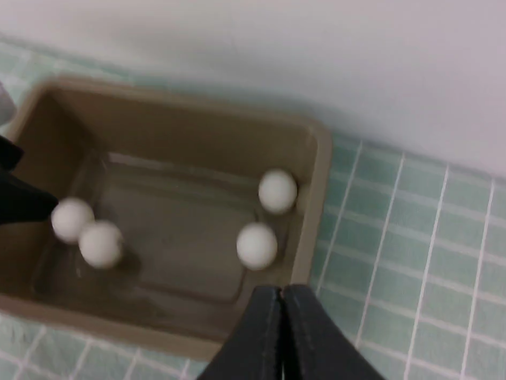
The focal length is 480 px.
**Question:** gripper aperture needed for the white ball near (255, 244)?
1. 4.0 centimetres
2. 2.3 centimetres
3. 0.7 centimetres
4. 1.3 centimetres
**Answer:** 1.

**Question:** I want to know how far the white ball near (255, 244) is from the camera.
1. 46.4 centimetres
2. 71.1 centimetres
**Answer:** 1.

